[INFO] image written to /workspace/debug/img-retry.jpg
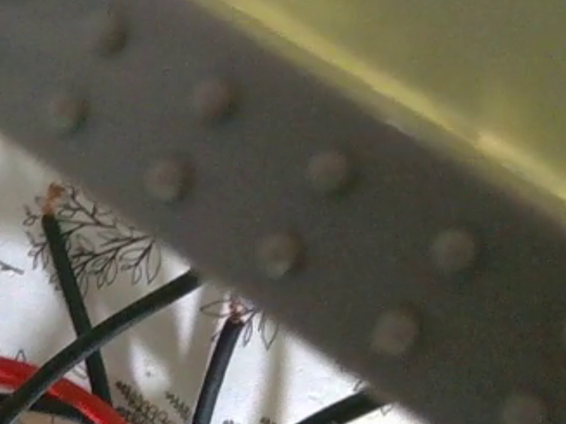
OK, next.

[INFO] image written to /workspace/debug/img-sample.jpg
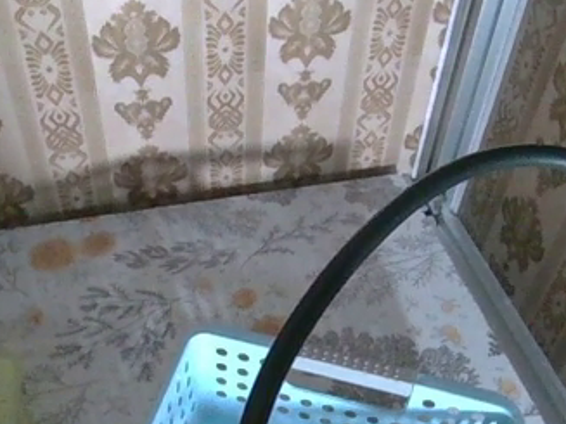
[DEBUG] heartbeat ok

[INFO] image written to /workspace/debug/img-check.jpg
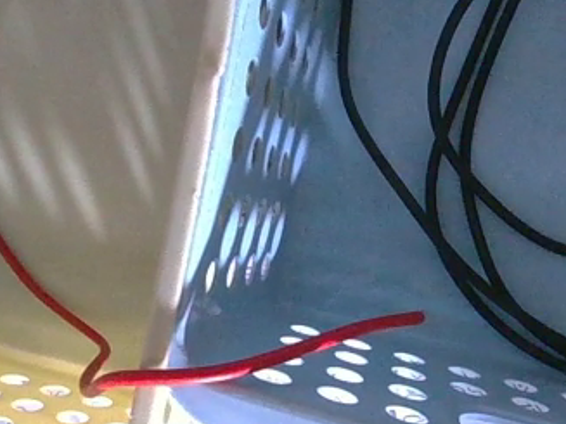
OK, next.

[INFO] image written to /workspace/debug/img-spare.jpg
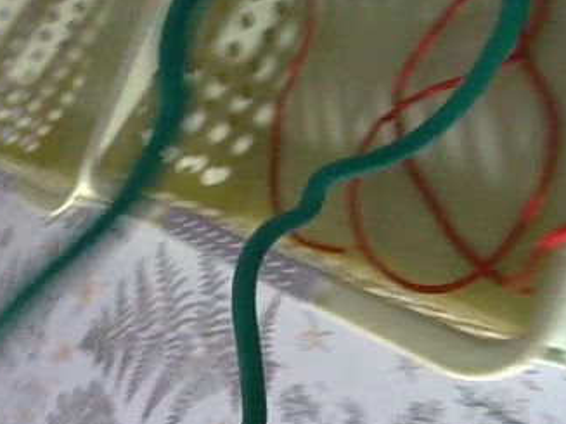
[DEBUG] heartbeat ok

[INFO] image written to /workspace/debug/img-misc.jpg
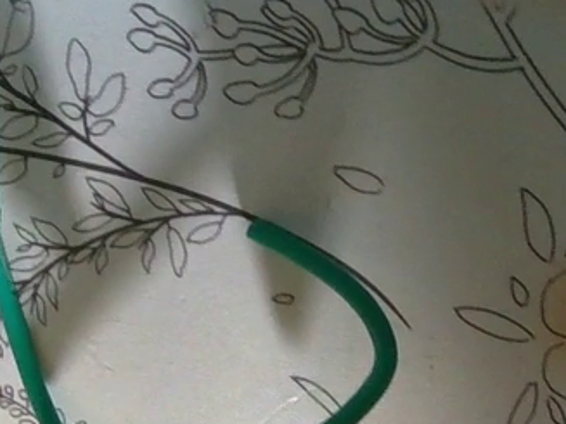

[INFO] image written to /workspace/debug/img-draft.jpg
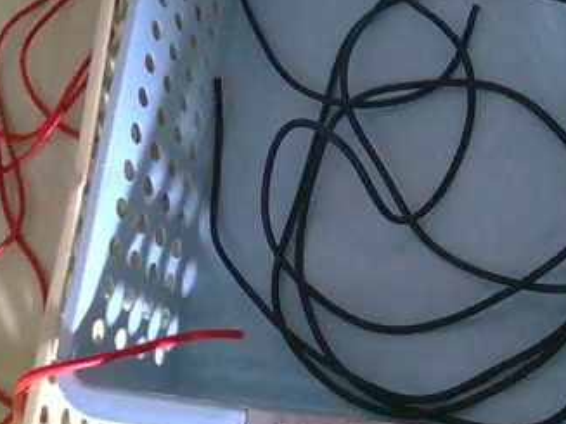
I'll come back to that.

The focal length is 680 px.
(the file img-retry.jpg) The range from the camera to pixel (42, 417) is 130 mm.
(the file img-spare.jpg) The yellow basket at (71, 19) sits 477 mm from the camera.
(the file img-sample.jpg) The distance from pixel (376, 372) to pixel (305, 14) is 293 mm.
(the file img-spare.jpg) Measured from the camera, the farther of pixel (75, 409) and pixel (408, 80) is pixel (75, 409).
